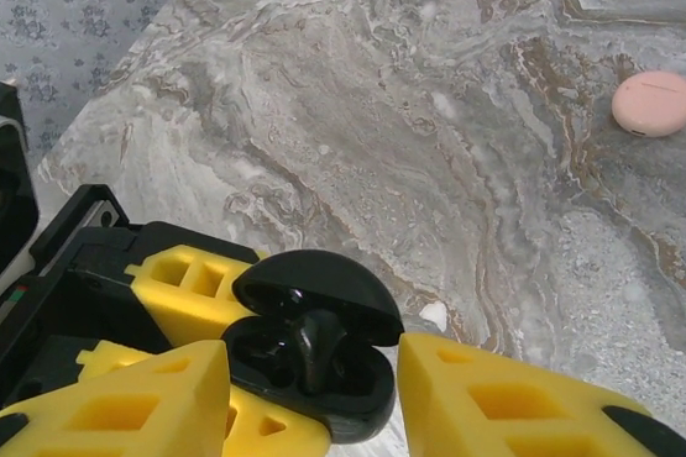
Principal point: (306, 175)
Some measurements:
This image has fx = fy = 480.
[request] Position of the pink disc w.r.t. the fingertips, camera axes x forward, y right, z up, in centimeters.
[reply] (23.8, 24.0, 8.6)
